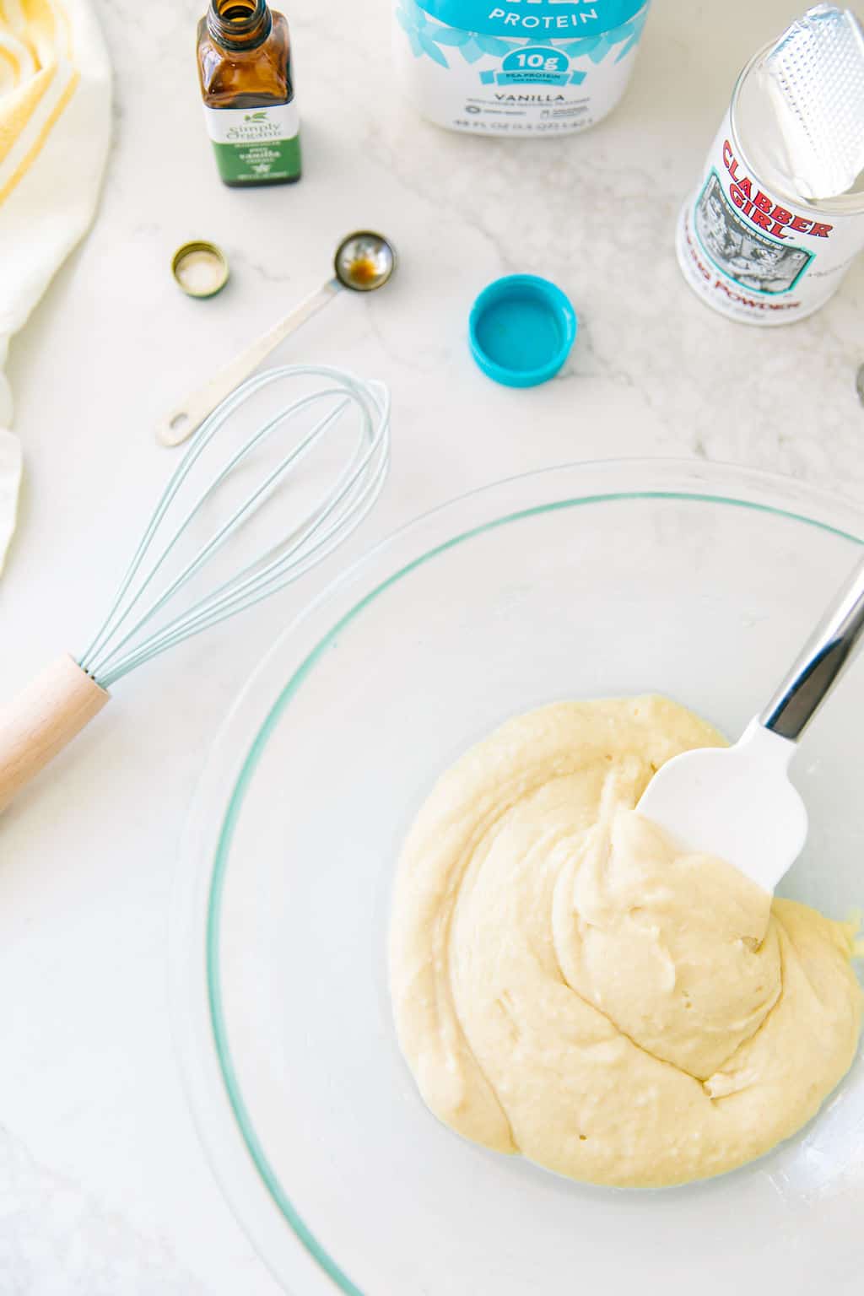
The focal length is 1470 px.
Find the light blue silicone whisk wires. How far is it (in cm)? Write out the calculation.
Pixel: (285, 555)
Endpoints: (91, 677), (381, 384)
Span in the image = sqrt((381 - 91)^2 + (677 - 384)^2) = 412 px
Actual span ≈ 14.9 cm
Distance from the camera = focal length * actual span / span in the image = 1470 * 14.9 / 412 = 53.2 cm
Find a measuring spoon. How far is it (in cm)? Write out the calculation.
Pixel: (348, 268)
Endpoints: (159, 440), (387, 240)
Span in the image = sqrt((387 - 159)^2 + (440 - 240)^2) = 303 px
Actual span ≈ 11.3 cm
Distance from the camera = focal length * actual span / span in the image = 1470 * 11.3 / 303 = 54.8 cm
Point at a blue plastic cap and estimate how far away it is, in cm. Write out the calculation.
Pixel: (522, 329)
Endpoints: (510, 386), (534, 275)
Span in the image = sqrt((534 - 510)^2 + (386 - 275)^2) = 114 px
Actual span ≈ 4.3 cm
Distance from the camera = focal length * actual span / span in the image = 1470 * 4.3 / 114 = 55.4 cm
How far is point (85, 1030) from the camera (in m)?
0.52
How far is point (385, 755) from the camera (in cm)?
52.9
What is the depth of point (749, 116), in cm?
49.0
